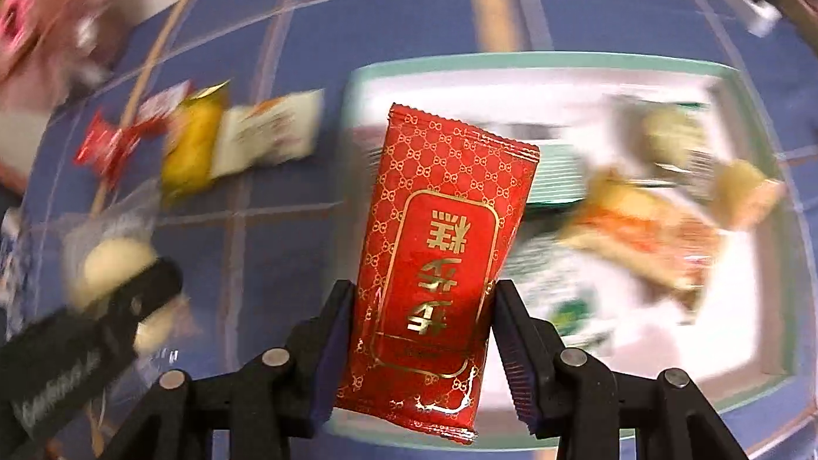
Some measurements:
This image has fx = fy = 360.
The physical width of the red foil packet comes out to 4.5 centimetres.
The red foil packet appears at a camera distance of 11.8 centimetres.
